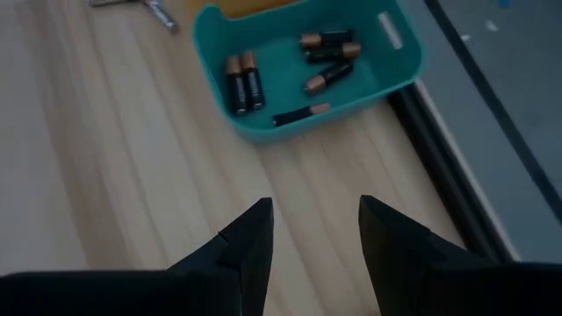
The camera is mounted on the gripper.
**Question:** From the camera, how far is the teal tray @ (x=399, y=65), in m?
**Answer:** Around 0.221 m

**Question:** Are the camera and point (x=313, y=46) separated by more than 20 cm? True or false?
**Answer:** True

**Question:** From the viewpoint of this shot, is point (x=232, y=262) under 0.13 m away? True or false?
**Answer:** True

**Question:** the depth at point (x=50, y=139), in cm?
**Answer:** Around 21.8 cm

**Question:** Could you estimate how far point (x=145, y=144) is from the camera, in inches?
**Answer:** Around 8.9 in

